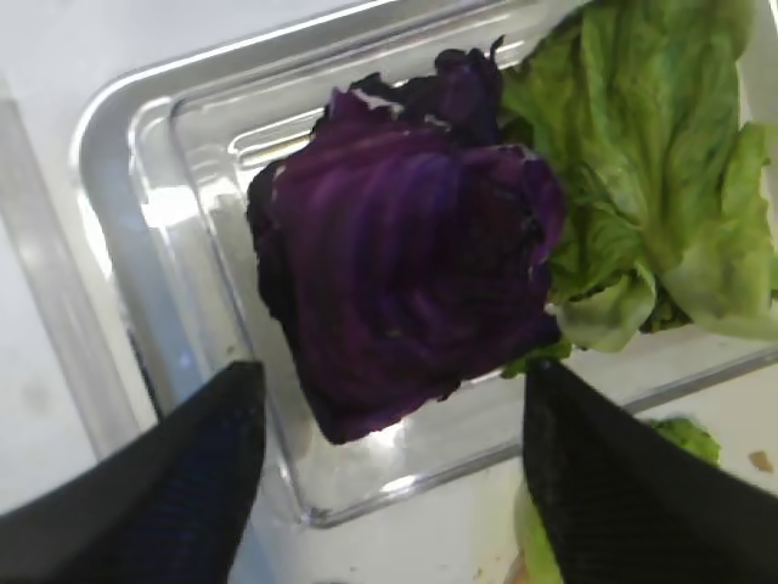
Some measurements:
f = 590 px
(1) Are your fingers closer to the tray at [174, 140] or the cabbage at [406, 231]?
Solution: The cabbage
